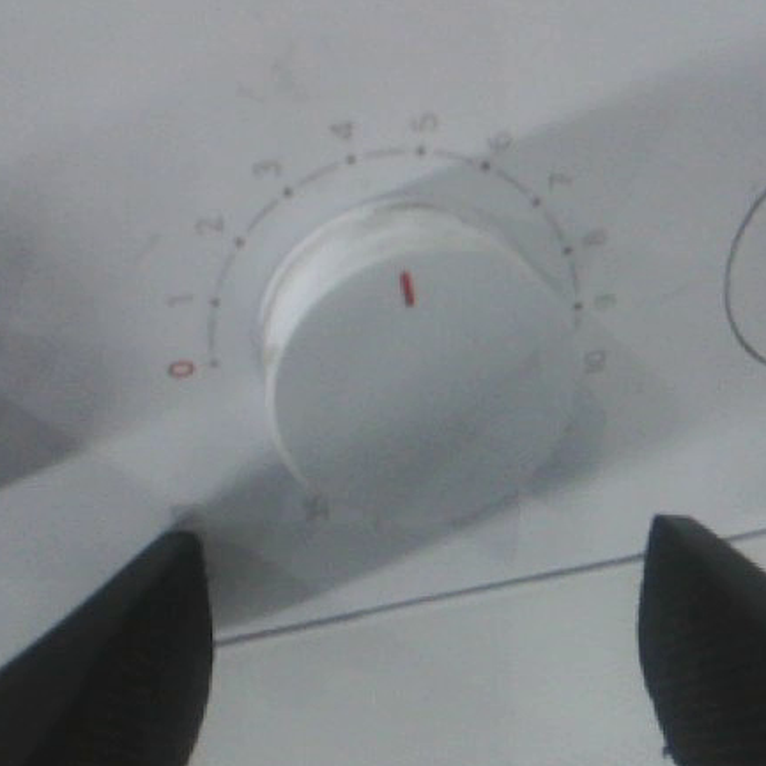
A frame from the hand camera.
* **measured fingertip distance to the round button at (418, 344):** 4.1 centimetres.
